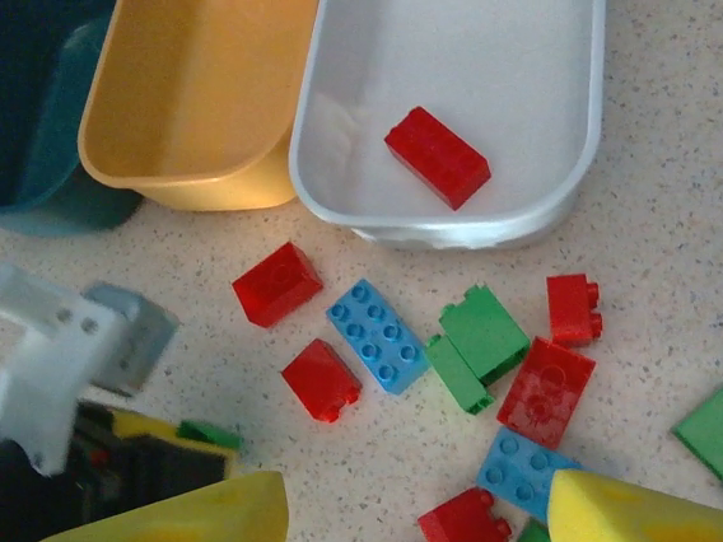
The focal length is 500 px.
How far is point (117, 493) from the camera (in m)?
0.200
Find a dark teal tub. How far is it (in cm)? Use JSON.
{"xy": [52, 38], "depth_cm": 45.8}
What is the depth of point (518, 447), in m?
0.245
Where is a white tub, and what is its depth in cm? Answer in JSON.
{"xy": [507, 70], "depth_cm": 32.5}
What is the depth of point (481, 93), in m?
0.326
